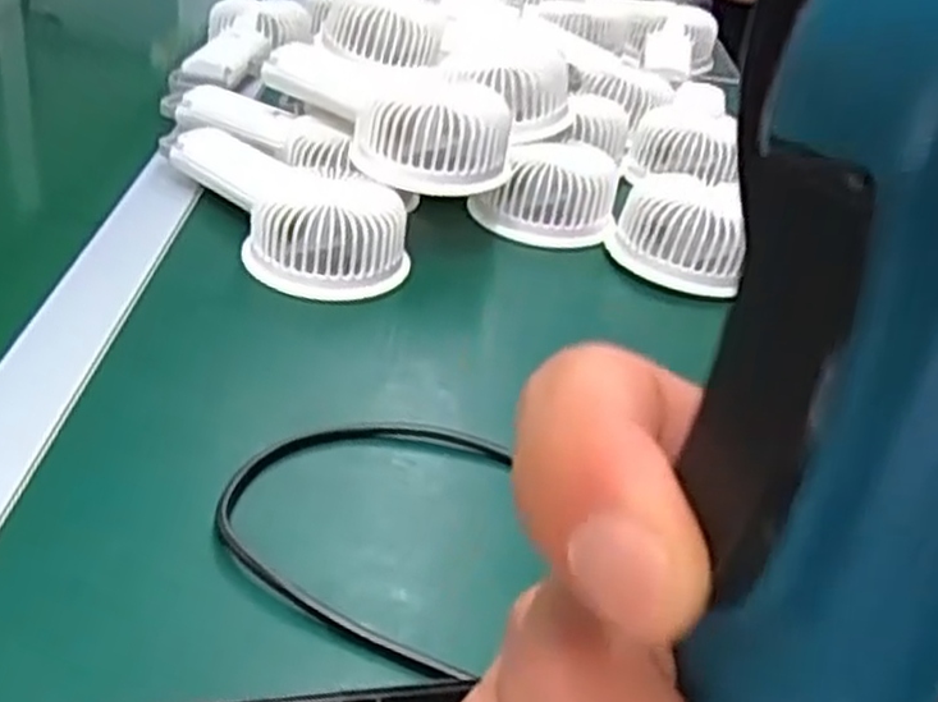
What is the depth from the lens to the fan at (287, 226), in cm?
55.4
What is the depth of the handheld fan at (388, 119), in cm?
57.0
